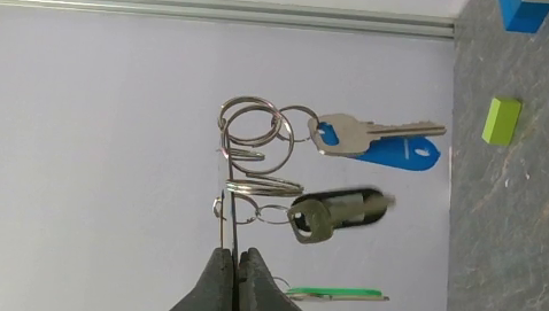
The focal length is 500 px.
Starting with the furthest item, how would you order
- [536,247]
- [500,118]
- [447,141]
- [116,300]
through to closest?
[447,141], [116,300], [500,118], [536,247]

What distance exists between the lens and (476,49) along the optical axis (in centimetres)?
74.1

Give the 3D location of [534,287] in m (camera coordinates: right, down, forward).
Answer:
(0.257, 0.131, 0.495)

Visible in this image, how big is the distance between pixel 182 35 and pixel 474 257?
0.620m

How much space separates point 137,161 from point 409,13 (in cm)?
54.0

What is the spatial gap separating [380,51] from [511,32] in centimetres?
30.7

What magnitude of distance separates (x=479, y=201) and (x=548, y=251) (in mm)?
182

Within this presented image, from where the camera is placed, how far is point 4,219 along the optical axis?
0.823 metres

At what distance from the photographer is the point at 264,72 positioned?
0.906 metres

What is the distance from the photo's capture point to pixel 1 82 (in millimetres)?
891

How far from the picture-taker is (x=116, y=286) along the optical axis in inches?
31.43

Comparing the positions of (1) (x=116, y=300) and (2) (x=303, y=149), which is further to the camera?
(2) (x=303, y=149)

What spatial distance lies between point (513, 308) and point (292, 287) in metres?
0.360

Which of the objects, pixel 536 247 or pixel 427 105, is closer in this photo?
pixel 536 247

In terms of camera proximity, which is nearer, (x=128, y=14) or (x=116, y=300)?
(x=116, y=300)

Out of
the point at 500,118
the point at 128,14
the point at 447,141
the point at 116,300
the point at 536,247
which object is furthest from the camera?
the point at 128,14

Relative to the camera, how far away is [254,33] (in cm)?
92.6

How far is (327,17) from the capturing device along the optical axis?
0.912 m

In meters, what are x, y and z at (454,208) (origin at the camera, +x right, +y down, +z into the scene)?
(0.264, 0.079, 0.745)

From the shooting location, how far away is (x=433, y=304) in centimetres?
79.5

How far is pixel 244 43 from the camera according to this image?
0.921 metres

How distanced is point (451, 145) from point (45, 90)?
0.718m

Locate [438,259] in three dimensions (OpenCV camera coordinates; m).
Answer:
(0.268, 0.172, 0.818)
